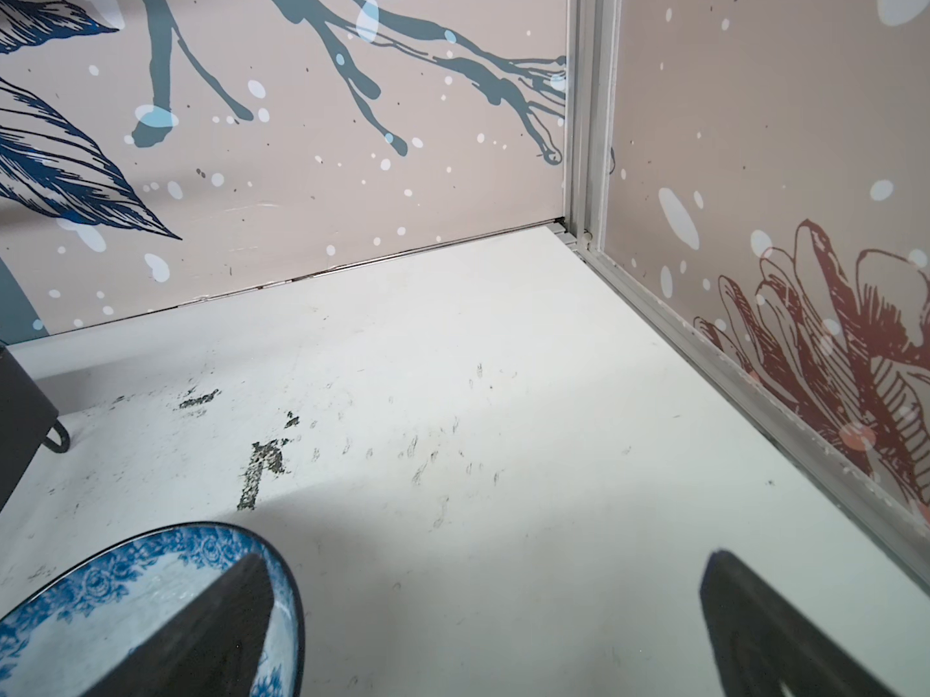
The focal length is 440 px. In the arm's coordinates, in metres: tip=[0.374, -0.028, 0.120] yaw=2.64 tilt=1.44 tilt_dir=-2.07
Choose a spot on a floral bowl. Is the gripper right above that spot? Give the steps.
Floral bowl: pixel (70, 613)
Where the gripper would land: below the image
Offset right in the image ≈ -0.156 m
Offset up in the image ≈ 0.029 m
Image right, in the arm's axes = (cos(yaw), sin(yaw)) = (cos(2.64), sin(2.64)) = (-0.877, 0.481)
Image up, in the arm's axes = (-sin(yaw), cos(yaw)) = (-0.481, -0.877)
Move = offset right · image right + offset up · image up = -0.156 · (-0.877, 0.481) + 0.029 · (-0.481, -0.877) = (0.123, -0.100) m
Target = tip + move = (0.374, -0.028) + (0.123, -0.100) = (0.497, -0.128) m
Distance to move = √(0.123² + (-0.100)²) = 0.159 m
Lined up (within 0.02 m)? 0.159 ≥ 0.02, so no
